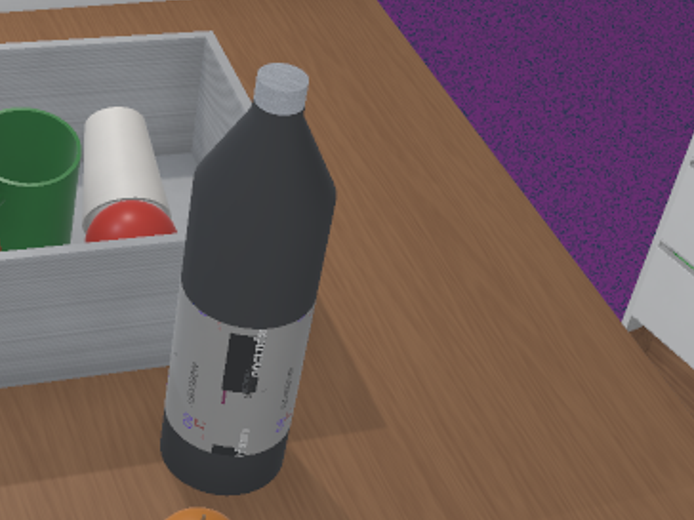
> Which is closer to where the photo was taken from, the bottle at pixel (x=246, y=292) or the cup at pixel (x=119, y=162)? Answer in JSON.
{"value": "bottle"}
> Let me know the depth of pixel (x=102, y=94). Give it in m. Roughly is fine. Answer in JSON.
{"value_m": 1.3}
> Looking at this photo, what's the depth of pixel (x=143, y=96)? Give it in m. Roughly is fine. Answer in JSON.
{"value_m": 1.3}
